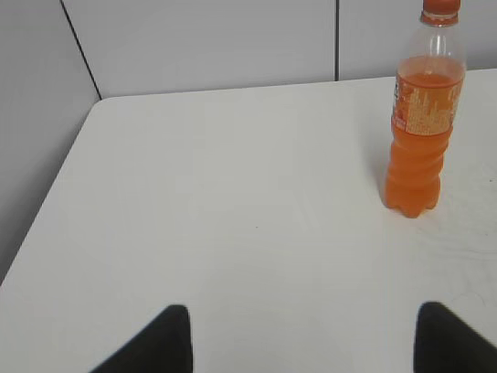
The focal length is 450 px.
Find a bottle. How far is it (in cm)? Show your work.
Pixel: (431, 70)
Opposite edges: (394, 100), (455, 113)
Apparent size = √((455 − 394)² + (113 − 100)²) = 62 px
True size ≈ 5.6 cm
Depth = focal length × true size ÷ apparent size = 450 × 5.6 ÷ 62 = 40.6 cm
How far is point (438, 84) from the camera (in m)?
0.387
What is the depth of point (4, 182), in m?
0.512
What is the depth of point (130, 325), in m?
0.411
